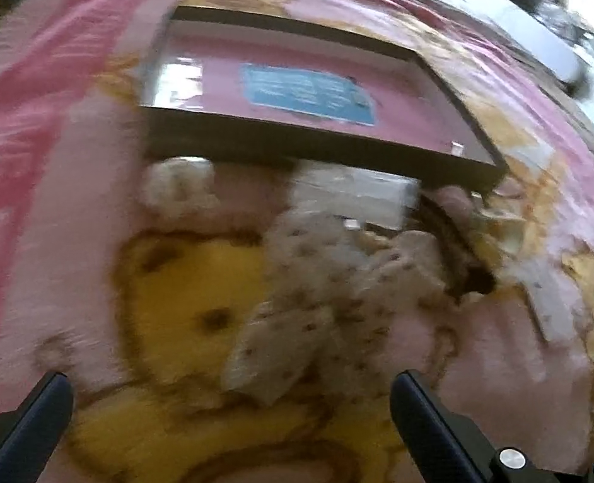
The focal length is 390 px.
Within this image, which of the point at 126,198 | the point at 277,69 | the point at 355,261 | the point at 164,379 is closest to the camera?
the point at 164,379

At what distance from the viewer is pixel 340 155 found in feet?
0.870

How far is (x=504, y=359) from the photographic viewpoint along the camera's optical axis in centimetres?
22.2

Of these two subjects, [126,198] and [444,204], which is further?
[444,204]

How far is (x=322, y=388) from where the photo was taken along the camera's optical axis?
0.175 m

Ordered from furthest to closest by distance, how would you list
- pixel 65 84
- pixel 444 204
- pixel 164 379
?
1. pixel 65 84
2. pixel 444 204
3. pixel 164 379

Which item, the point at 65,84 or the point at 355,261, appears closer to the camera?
the point at 355,261

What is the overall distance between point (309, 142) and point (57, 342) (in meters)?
0.193

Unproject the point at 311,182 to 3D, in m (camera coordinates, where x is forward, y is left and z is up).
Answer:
(0.246, -0.009, 0.037)

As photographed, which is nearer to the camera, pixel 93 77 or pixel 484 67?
pixel 93 77

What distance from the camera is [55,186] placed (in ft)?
0.676

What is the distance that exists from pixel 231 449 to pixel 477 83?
637 millimetres

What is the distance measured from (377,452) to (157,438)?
106mm

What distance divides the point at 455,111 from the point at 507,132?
15.5 centimetres

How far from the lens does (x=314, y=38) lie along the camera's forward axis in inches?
16.15

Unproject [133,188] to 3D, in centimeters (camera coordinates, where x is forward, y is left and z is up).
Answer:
(22.1, 9.9, 3.4)

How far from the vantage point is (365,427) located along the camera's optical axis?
17.4cm

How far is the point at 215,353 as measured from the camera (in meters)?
0.171

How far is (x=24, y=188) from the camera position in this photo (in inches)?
7.84

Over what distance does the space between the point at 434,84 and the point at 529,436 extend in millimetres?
371

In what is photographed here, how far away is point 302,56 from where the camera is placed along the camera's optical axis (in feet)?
1.324

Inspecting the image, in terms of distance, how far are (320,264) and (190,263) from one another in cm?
7.2

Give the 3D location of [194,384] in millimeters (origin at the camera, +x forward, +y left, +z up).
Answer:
(159, 44, -64)
